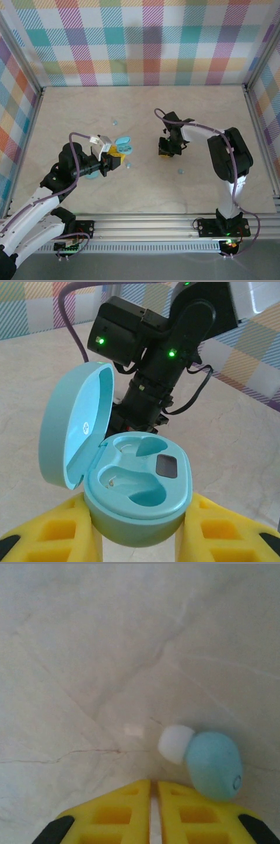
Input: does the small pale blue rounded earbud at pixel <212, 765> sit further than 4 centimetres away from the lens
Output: yes
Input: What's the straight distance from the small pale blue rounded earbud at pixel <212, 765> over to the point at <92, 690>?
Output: 4.8 centimetres
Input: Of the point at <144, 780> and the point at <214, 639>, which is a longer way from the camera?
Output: the point at <144, 780>
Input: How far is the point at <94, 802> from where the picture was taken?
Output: 7.2 centimetres
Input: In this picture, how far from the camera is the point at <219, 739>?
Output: 6.8 centimetres
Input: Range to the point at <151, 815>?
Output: 9.0 centimetres
